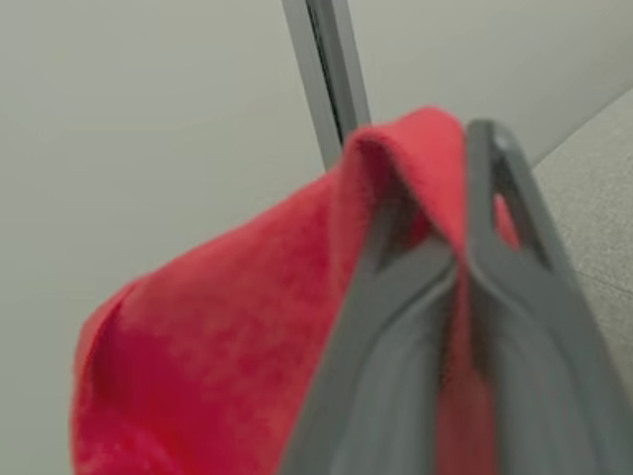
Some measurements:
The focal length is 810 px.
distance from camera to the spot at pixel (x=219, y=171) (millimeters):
746
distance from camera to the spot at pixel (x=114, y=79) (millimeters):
656
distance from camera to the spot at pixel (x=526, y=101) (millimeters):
1002
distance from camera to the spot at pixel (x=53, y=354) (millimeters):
702
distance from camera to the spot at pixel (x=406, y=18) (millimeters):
832
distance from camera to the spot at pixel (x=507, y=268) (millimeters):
76
